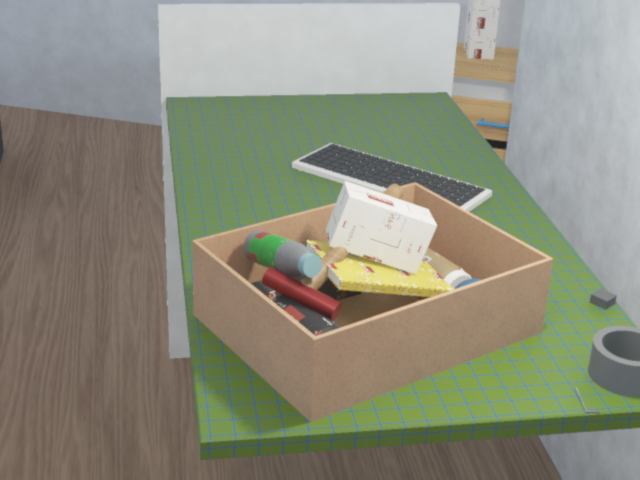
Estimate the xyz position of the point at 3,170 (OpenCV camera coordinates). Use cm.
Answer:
(-109.7, -24.1, 365.7)

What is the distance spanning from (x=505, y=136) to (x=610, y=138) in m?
0.701

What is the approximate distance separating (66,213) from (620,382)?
2350 millimetres

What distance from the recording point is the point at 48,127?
13.240 ft

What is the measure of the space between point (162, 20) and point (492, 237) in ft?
3.424

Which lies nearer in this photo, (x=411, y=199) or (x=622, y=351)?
(x=622, y=351)

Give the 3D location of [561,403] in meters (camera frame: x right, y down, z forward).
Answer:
(0.311, 0.210, 1.358)

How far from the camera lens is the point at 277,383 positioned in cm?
135.2

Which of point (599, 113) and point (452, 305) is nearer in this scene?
point (452, 305)

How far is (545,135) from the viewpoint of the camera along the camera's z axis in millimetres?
2311

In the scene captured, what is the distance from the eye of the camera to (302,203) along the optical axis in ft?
6.141

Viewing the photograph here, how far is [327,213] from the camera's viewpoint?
1583 millimetres

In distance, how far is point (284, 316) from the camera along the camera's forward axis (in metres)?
1.295

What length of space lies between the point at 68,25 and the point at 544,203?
2.338 m

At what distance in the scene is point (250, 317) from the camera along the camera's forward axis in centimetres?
137.2

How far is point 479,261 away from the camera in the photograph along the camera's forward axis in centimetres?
158.0

